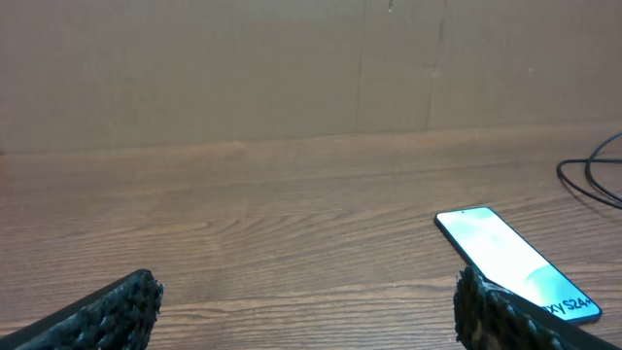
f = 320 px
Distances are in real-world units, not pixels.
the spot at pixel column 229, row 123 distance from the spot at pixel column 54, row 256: 33.9 cm.
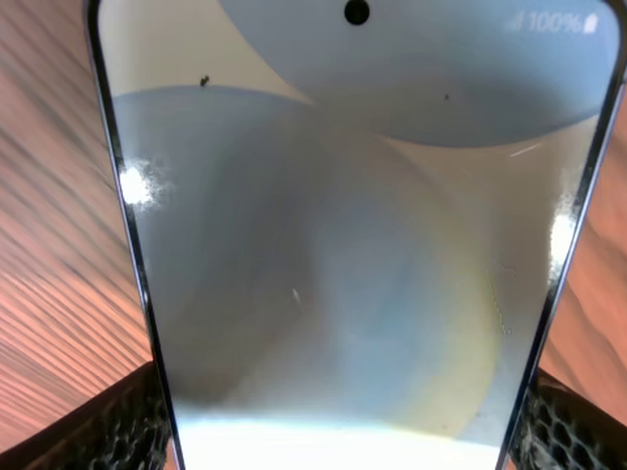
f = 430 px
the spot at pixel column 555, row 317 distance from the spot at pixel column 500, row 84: 11.3 cm.
